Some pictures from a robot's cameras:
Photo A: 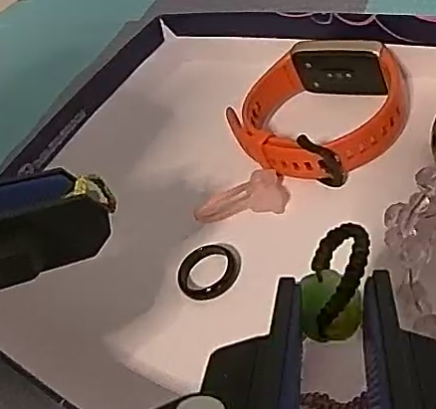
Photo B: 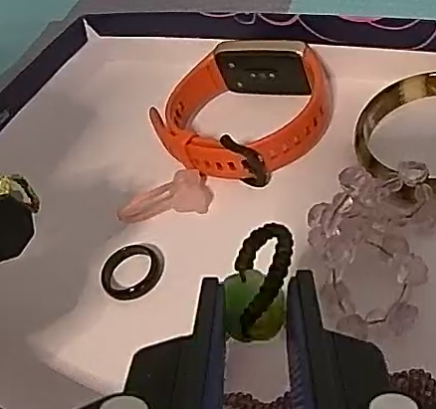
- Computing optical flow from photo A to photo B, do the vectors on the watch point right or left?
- Left.
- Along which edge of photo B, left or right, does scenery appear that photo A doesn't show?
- Right.
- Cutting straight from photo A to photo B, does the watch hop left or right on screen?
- Left.
